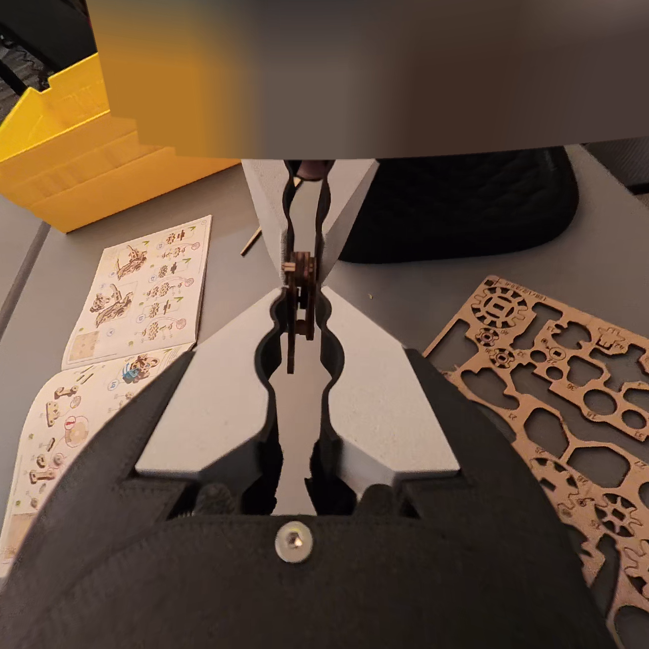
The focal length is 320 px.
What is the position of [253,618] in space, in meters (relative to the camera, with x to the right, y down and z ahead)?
(-0.010, 0.039, 0.043)

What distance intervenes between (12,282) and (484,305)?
20.61 inches

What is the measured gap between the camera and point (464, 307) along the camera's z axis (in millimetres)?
216

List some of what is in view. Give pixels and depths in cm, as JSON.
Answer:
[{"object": "grey table", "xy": [419, 291], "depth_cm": 23.3}, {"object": "punched-out wooden parts sheet", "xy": [569, 411], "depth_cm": 17.7}, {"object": "open instruction booklet", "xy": [144, 299], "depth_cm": 30.0}, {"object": "small dark wooden part assembly", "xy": [300, 303], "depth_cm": 14.1}]

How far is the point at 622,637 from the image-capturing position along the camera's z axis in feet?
0.45

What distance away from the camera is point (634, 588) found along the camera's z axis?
14.1 centimetres

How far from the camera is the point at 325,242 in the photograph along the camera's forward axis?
15.0cm

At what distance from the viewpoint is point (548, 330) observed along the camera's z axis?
0.643 feet

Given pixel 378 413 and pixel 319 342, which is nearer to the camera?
pixel 378 413

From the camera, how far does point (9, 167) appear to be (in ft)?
1.02

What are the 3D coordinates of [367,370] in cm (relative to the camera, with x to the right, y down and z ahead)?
(1.1, 1.2, 8.9)

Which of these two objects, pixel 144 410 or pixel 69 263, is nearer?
pixel 144 410

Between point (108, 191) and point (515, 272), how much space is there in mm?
422

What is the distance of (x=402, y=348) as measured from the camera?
10.0 centimetres

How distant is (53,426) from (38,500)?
5.0 centimetres

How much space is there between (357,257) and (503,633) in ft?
0.75

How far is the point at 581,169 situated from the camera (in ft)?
0.81

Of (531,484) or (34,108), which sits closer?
(531,484)
